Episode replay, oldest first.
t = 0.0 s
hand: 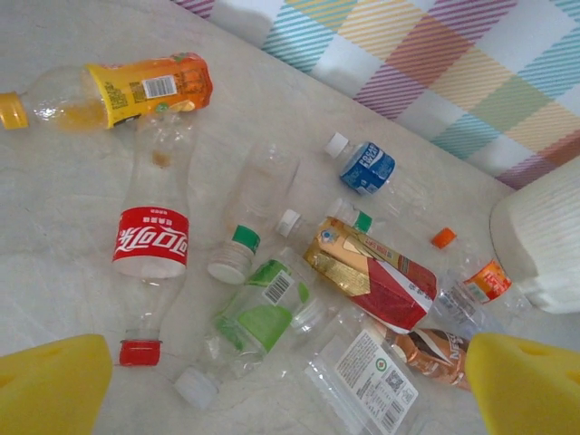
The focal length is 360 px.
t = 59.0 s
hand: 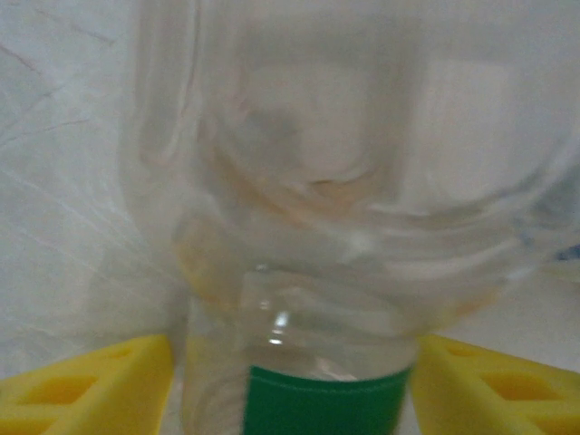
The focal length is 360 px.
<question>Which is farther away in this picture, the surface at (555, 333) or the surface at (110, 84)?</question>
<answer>Farther: the surface at (555, 333)</answer>
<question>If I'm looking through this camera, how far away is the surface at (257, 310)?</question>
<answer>That's 9.0 cm.</answer>
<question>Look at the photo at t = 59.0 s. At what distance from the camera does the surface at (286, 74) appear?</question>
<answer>8.5 cm from the camera.</answer>
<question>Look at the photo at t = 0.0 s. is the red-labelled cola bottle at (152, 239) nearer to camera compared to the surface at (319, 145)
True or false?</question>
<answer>True.</answer>
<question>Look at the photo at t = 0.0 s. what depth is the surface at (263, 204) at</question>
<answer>About 37.7 cm from the camera.</answer>
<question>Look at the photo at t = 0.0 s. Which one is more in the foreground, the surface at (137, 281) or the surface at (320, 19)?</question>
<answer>The closer one is the surface at (137, 281).</answer>
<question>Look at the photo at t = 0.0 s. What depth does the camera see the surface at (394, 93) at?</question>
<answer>I'd estimate 58.9 cm.</answer>
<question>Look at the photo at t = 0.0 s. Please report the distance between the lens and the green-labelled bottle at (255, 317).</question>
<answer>Estimated at 30.8 cm.</answer>
